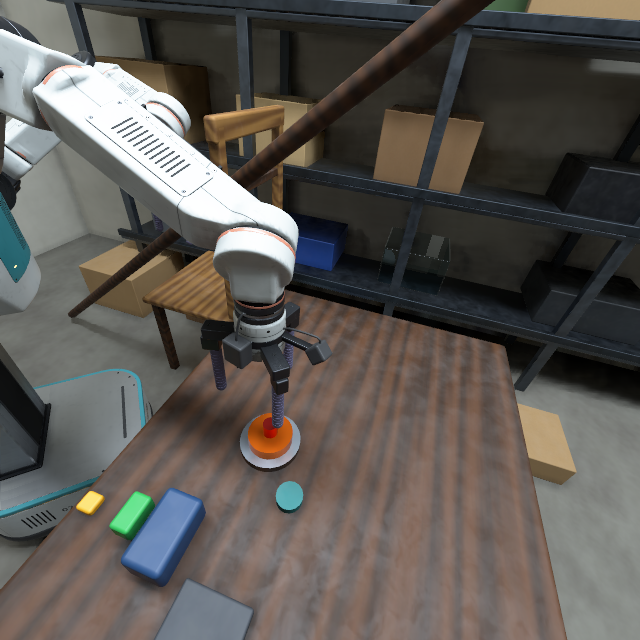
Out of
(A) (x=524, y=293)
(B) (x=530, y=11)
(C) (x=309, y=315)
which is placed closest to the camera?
(C) (x=309, y=315)

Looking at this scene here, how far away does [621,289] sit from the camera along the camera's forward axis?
1623 millimetres

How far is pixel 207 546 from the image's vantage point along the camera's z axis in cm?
46.0

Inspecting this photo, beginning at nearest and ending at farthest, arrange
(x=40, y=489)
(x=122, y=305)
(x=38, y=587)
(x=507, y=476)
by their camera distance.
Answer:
(x=38, y=587) → (x=507, y=476) → (x=40, y=489) → (x=122, y=305)

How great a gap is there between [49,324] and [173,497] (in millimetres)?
2009

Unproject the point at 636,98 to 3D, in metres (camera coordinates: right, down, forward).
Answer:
(1.332, -0.932, 1.341)

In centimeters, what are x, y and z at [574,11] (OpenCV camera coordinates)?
(81.5, -98.8, 102.0)

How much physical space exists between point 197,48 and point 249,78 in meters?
0.739

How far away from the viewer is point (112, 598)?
409mm

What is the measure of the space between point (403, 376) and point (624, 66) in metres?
1.660

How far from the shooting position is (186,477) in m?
0.532

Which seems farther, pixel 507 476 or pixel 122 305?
pixel 122 305

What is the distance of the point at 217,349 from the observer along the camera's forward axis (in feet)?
1.481

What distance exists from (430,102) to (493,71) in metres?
0.275

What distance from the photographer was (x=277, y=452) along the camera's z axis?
0.546 m

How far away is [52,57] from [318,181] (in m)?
1.241

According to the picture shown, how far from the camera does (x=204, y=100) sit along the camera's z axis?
1.821 meters

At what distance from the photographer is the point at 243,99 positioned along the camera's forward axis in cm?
136.8

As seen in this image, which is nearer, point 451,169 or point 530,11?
point 530,11

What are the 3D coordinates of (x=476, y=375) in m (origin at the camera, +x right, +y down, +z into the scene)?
(0.381, 0.135, 0.776)

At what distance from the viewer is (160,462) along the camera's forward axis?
0.548 metres

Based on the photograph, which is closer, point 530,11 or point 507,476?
point 507,476

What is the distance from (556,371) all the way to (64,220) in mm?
3760
